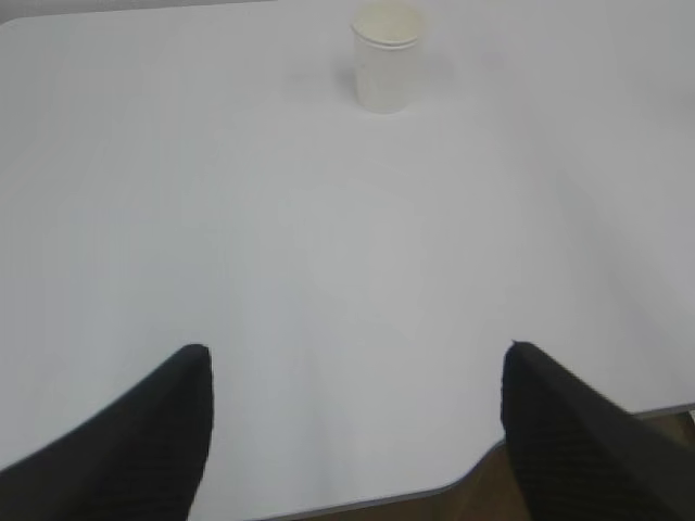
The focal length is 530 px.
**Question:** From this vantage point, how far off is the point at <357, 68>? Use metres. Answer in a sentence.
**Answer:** The point at <357, 68> sits 0.525 metres from the camera.

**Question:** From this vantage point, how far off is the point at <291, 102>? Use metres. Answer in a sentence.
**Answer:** The point at <291, 102> sits 0.562 metres from the camera.

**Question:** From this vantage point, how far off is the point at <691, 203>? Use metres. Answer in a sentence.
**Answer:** The point at <691, 203> sits 0.481 metres from the camera.

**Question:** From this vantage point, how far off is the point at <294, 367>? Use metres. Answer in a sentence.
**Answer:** The point at <294, 367> sits 0.382 metres from the camera.

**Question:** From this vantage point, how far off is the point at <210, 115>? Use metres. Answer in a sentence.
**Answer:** The point at <210, 115> sits 0.547 metres from the camera.

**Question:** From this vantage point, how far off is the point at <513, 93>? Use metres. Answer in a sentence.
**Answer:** The point at <513, 93> sits 0.574 metres from the camera.

